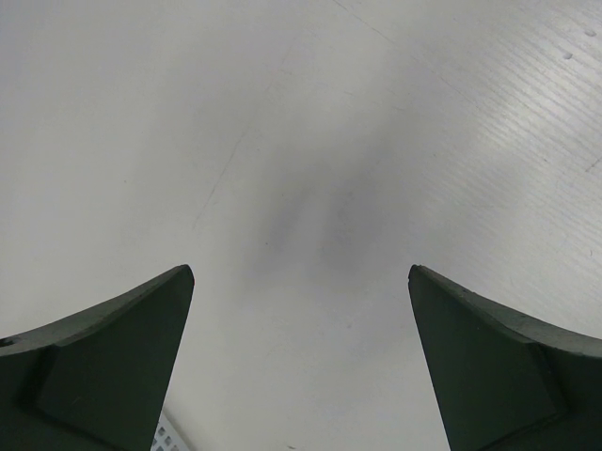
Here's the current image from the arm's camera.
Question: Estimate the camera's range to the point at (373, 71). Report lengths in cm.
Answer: roughly 21.1 cm

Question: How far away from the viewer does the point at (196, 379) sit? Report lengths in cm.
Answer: roughly 33.3 cm

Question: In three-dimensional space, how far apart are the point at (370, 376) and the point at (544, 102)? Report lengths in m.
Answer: roughly 0.200 m

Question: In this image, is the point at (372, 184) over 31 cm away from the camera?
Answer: no

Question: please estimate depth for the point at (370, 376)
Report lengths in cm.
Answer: roughly 26.3 cm

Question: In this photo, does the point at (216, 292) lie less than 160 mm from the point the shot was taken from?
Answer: no

